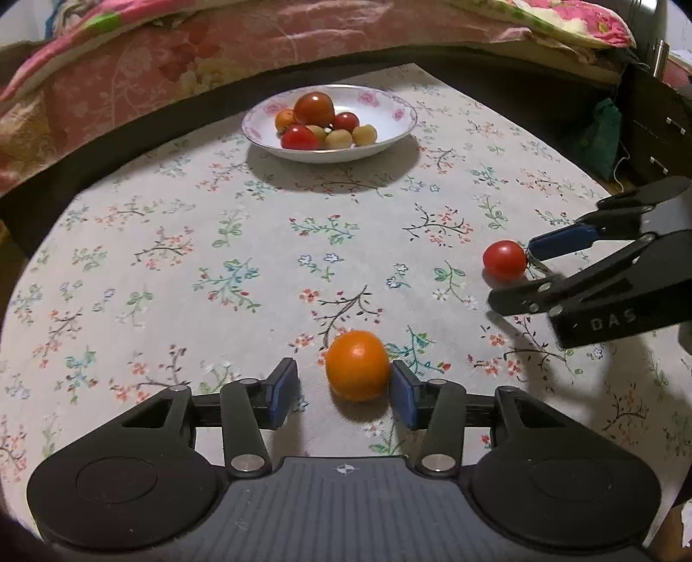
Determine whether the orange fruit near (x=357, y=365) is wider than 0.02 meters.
yes
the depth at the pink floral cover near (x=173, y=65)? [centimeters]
around 27.1 centimeters
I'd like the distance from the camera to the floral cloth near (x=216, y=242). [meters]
around 0.234 meters
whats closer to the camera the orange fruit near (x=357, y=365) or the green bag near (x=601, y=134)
the orange fruit
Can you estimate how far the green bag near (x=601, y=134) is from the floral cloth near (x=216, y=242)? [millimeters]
around 1232 millimeters
